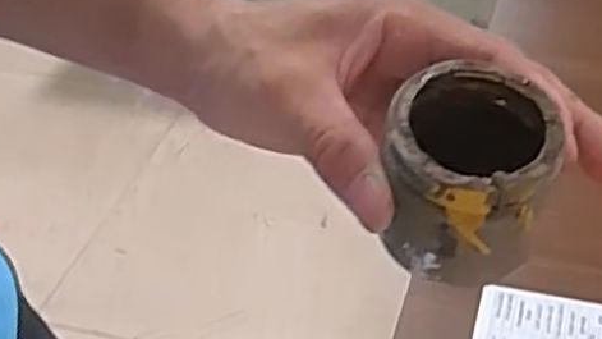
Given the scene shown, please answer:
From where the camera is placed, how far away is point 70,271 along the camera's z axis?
1.869 m

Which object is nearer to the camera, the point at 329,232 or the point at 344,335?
the point at 344,335

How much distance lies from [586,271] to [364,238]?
4.238ft

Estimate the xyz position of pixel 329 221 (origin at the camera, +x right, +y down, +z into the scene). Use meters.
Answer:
(0.063, 0.118, 1.902)

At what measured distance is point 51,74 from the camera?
89.91 inches

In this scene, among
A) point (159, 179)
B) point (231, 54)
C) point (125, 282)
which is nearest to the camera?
point (231, 54)

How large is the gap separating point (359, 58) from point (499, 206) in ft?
0.285

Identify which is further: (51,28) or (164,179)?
(164,179)

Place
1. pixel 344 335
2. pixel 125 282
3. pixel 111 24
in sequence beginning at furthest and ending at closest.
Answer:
pixel 125 282, pixel 344 335, pixel 111 24

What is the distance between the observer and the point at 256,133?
0.318 m

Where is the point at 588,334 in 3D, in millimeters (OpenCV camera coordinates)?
(190, 109, 551)

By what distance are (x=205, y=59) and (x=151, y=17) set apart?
37 mm

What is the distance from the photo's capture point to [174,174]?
6.828 ft

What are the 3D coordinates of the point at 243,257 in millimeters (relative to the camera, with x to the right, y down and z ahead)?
(-127, 195, 1878)

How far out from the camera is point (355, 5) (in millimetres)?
308

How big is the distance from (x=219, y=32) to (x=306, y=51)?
3.7cm

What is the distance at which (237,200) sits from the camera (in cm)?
200.8

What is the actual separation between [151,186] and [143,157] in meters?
0.098

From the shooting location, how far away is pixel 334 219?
6.248ft

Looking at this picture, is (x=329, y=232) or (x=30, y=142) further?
(x=30, y=142)

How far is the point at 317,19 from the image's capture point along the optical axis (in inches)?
12.17

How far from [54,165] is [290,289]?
2.450ft

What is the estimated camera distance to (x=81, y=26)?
0.367m
